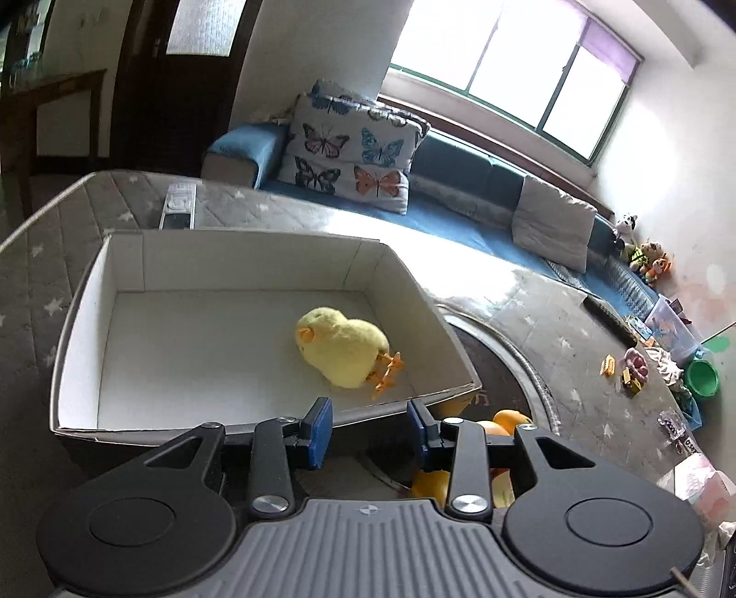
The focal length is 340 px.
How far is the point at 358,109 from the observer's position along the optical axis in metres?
1.349

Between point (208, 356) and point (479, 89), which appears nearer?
point (208, 356)

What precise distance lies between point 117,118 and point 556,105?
3282 mm

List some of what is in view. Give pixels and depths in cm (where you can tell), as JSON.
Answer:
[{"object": "green bowl", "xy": [702, 377]}, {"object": "yellow plush chick", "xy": [343, 347], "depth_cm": 25.3}, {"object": "remote", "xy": [177, 207], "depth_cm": 38.4}, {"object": "grey quilted star cover", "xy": [42, 258]}, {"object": "white cardboard box", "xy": [83, 299], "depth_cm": 16.9}]

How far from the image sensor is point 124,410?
0.193m

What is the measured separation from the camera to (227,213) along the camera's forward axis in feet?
1.434

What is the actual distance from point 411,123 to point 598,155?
2.226 metres

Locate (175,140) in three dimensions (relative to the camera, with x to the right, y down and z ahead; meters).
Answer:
(-1.221, -1.140, 1.675)

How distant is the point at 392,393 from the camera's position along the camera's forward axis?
0.947 feet

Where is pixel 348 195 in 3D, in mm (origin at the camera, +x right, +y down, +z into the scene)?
(-96, -560, 1443)

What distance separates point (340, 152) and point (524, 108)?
1.883m

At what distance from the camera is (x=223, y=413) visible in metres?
0.225

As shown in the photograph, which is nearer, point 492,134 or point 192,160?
point 192,160

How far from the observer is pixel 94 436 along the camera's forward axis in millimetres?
120

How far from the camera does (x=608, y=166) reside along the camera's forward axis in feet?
7.405

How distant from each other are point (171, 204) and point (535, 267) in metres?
1.744

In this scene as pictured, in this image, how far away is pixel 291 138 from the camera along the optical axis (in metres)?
1.378

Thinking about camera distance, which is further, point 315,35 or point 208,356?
point 315,35
